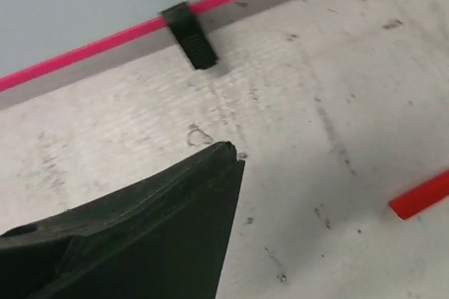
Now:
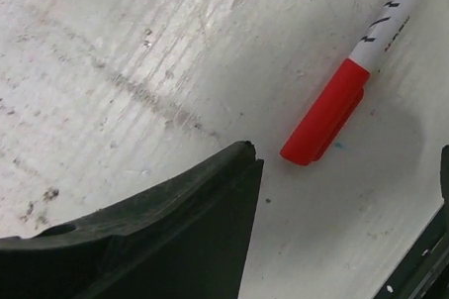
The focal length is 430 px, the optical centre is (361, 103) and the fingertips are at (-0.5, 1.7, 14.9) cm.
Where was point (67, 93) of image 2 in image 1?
[291, 104]
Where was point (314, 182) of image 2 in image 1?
[392, 234]
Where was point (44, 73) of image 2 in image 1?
[287, 88]
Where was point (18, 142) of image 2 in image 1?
[247, 116]
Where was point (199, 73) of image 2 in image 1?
[363, 132]
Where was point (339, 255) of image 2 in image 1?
[382, 296]
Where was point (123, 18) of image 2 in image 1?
[344, 81]
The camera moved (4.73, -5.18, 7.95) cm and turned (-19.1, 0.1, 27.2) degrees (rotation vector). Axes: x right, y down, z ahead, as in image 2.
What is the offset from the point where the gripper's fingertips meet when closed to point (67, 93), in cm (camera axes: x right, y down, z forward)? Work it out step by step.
Same point in image 1: (291, 104)
Lens distortion: small
Corrected for the turn = (291, 104) rotated by (19.1, -0.1, -27.2) degrees = (261, -4)
Disparity in x = 261 - 67 = 194 px
Pixels from centre = 261 - 361 = -100 px
Depth = (focal length × move right - pixels from centre × move ahead) / disparity = (430 × 4.73 - (-100) × 7.95) / 194 = (2033.9 - (-795)) / 194 = 2828.9 / 194 = 14.6 cm
Right of the camera ≈ -10.2 cm
Down from the camera ≈ -0.3 cm
From the fingertips = (right, down, depth) - fingertips = (-10.2, -0.3, 14.6) - (-0.5, 1.7, 14.9) = (-9.7, -2.0, -0.3) cm
Between the fingers? no
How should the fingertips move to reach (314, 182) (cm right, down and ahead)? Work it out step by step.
Same point in image 1: (392, 234)
Lens distortion: small
Corrected for the turn = (392, 234) rotated by (19.1, -0.1, -27.2) degrees = (412, 65)
Disparity in y = 65 - 182 = -117 px
Pixels from centre = 65 - 103 = -38 px
Depth = (focal length × move down - pixels from centre × move ahead) / disparity = (430 × (-5.18) - (-38) × 7.95) / (-117) = (-2227.4 - (-302.1)) / (-117) = -1925.3 / (-117) = 16.5 cm
Right of the camera = (x - centre x) × depth / focal length = (314 - 361) × 16.5 / 430 = -1.8 cm
Down from the camera = (y - centre y) × depth / focal length = (182 - 103) × 16.5 / 430 = 3.0 cm
From the fingertips = (right, down, depth) - fingertips = (-1.8, 3.0, 16.5) - (-0.5, 1.7, 14.9) = (-1.3, 1.3, 1.6) cm
Between the fingers? no
